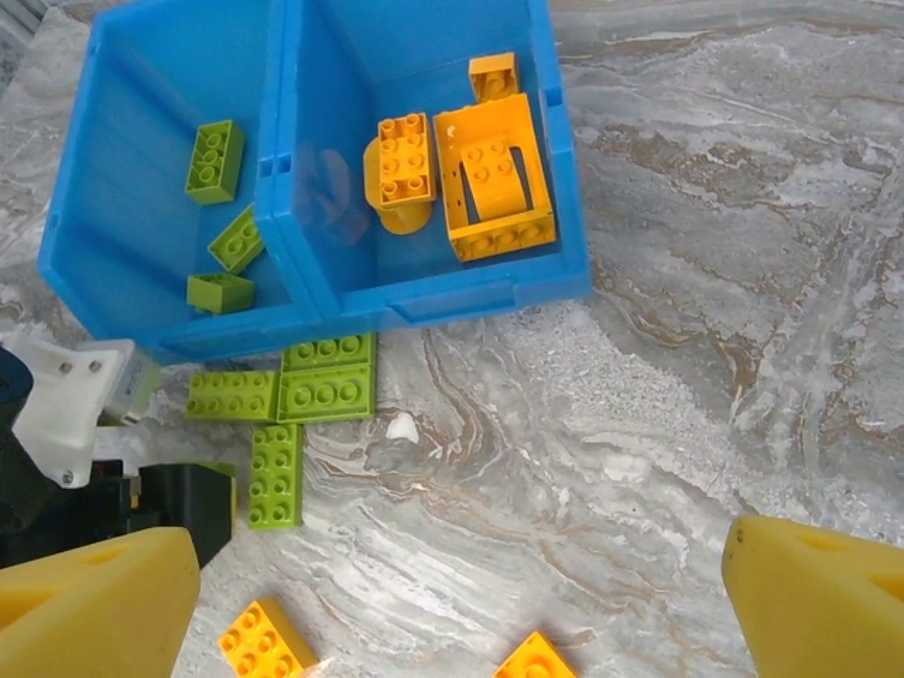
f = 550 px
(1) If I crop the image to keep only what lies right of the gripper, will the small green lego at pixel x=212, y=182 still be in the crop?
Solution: no
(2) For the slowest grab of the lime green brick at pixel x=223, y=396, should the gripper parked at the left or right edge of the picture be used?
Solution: right
